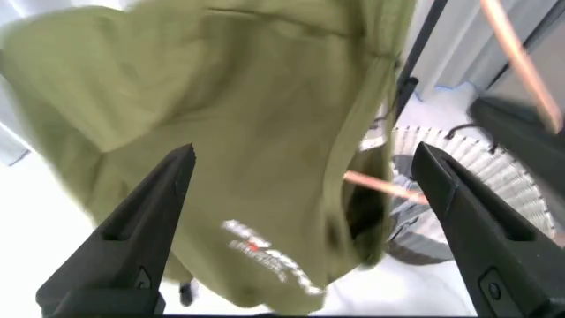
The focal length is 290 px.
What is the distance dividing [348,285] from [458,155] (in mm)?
632

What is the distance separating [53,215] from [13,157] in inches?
15.70

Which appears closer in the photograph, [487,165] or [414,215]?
[414,215]

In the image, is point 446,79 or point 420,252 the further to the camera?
point 446,79

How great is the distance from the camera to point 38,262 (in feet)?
3.751

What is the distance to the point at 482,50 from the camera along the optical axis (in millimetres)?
1499

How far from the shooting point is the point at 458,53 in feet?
4.781

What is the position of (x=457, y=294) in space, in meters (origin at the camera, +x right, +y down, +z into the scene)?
(0.686, 0.518, 1.105)

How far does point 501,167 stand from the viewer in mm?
911

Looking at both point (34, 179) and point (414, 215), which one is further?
point (34, 179)

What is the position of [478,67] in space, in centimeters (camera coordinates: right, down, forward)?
(112.7, -53.8, 161.5)

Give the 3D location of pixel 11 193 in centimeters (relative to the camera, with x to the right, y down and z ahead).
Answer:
(-124.8, 14.8, 130.0)

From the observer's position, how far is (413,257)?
108.0cm

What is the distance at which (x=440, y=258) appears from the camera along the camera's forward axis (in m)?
1.009

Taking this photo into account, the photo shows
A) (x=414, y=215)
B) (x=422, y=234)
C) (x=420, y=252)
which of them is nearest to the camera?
(x=414, y=215)

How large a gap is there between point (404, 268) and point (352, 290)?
0.237 m

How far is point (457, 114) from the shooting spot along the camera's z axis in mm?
1608

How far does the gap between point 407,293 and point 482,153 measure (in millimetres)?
594

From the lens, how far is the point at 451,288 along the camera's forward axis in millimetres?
1116

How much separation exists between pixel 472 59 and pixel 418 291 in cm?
124.5

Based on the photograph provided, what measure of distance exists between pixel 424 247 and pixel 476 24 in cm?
107.7

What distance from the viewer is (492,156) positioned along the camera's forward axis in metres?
0.917

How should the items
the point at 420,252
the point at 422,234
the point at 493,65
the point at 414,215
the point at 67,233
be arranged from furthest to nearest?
the point at 493,65 > the point at 67,233 > the point at 420,252 > the point at 422,234 > the point at 414,215
